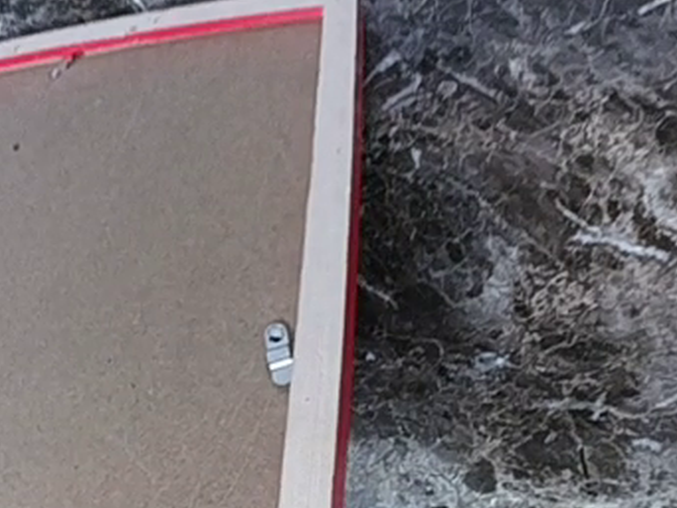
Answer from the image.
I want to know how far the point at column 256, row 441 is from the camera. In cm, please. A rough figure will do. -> The point at column 256, row 441 sits about 21 cm away.
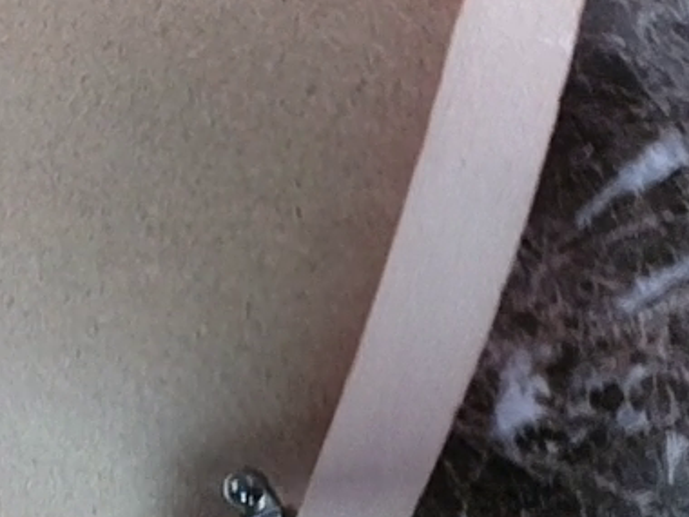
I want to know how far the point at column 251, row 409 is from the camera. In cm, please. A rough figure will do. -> The point at column 251, row 409 sits about 10 cm away.
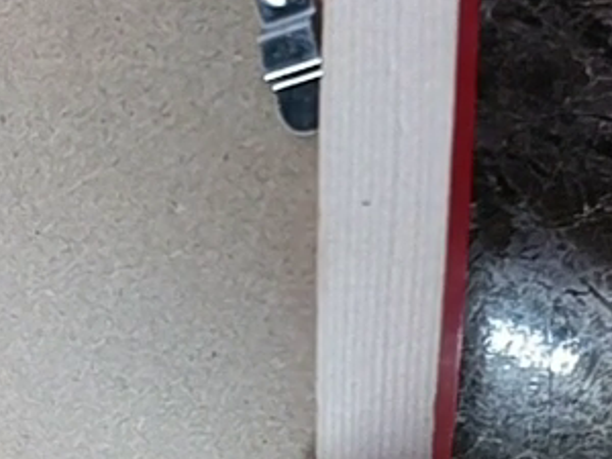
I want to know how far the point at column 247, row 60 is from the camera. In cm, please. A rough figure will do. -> The point at column 247, row 60 sits about 11 cm away.
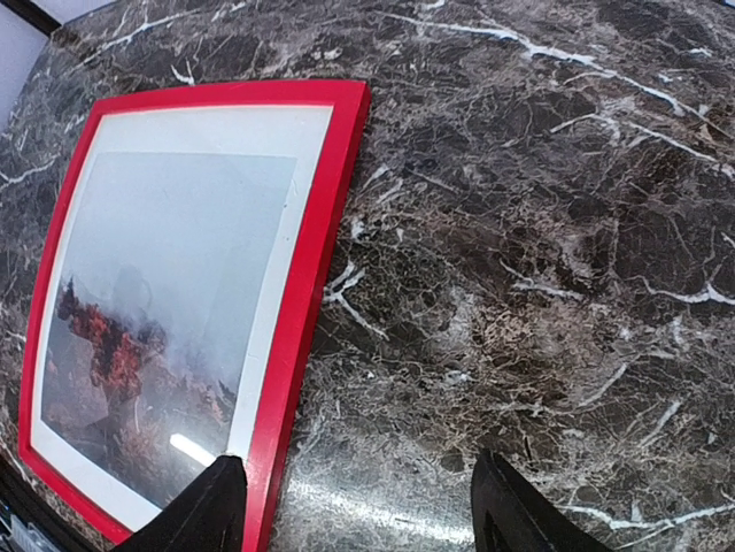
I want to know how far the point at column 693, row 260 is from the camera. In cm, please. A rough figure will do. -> The point at column 693, row 260 sits about 21 cm away.
